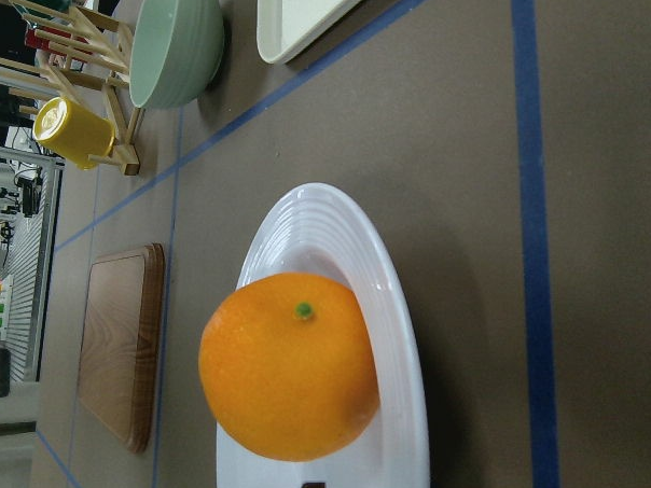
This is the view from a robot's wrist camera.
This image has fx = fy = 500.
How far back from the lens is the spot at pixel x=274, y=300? Approx. 18.5 centimeters
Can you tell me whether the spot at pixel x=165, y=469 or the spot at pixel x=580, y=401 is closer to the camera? The spot at pixel x=580, y=401
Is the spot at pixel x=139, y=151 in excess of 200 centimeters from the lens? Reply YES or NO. NO
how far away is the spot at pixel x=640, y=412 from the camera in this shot Approx. 14.8 centimeters
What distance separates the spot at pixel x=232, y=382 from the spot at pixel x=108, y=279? Approx. 54.2 centimeters
